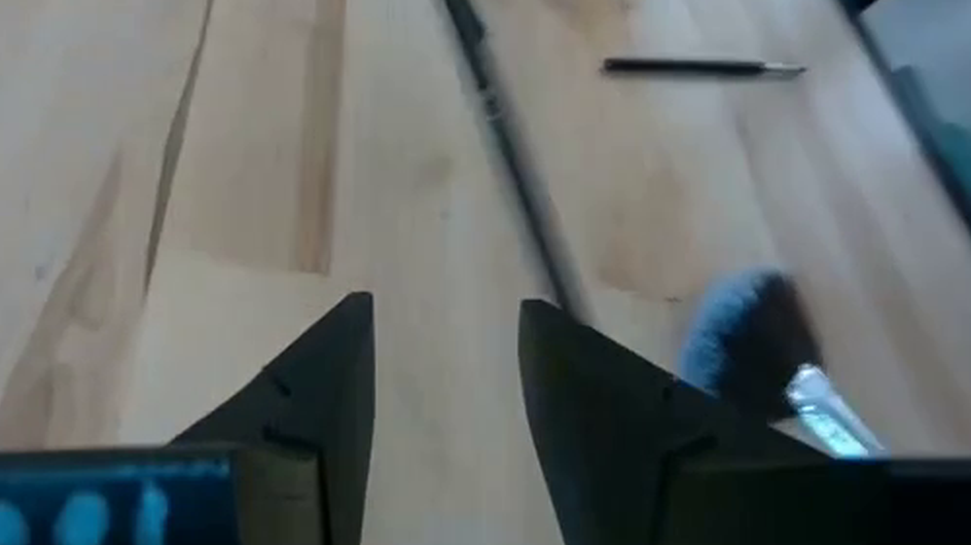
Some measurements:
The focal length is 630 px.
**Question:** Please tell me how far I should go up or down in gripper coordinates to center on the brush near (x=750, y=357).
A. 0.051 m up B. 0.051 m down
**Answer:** B

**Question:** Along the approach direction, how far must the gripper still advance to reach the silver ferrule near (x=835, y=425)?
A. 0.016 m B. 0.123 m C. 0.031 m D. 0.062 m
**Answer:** D

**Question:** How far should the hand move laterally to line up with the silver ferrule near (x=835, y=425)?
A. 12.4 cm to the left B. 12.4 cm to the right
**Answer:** B

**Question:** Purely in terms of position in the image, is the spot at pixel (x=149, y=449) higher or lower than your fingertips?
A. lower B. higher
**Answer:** A

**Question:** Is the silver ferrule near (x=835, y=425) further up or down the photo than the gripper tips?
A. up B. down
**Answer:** B

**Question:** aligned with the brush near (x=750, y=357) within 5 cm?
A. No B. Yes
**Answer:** A

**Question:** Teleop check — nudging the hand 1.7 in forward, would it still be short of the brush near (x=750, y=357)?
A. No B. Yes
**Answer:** B

